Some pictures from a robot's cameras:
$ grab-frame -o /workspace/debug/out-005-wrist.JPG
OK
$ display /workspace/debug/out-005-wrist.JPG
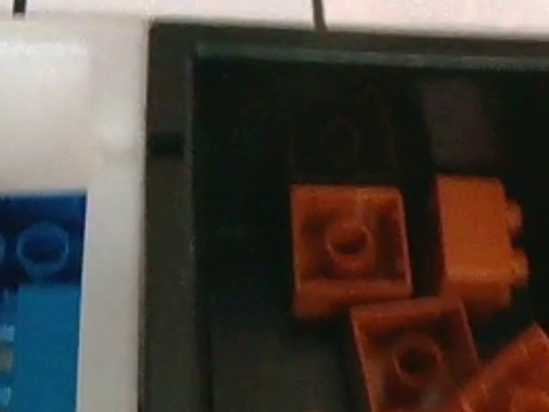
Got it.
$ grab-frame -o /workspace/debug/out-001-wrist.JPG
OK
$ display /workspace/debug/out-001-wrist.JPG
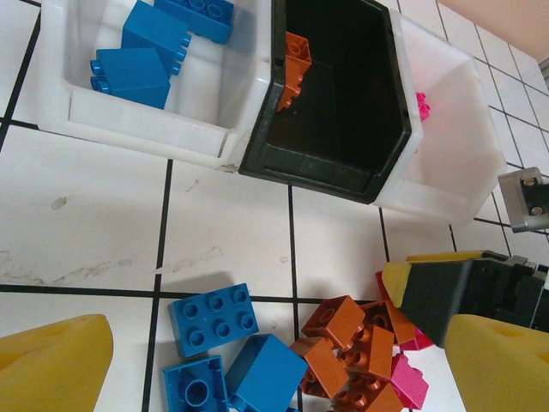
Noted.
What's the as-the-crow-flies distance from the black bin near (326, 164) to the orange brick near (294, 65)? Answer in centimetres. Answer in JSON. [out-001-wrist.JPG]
{"value_cm": 9.9}
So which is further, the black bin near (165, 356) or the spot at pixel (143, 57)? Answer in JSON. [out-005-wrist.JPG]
{"value": "spot at pixel (143, 57)"}
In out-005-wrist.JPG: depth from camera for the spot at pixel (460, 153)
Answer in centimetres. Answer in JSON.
{"value_cm": 21.8}
